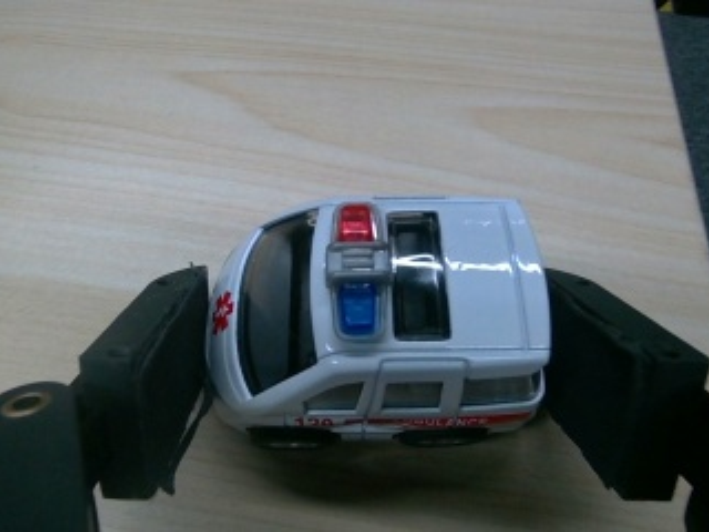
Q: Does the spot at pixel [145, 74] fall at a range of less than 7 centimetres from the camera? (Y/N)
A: N
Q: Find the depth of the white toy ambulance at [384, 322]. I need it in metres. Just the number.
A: 0.07
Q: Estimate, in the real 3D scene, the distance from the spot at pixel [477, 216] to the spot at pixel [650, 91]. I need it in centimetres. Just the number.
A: 10
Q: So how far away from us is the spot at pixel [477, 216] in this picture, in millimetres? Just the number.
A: 82
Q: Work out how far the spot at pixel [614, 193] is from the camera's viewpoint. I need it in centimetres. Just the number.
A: 13
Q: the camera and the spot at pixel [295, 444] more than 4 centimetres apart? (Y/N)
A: Y
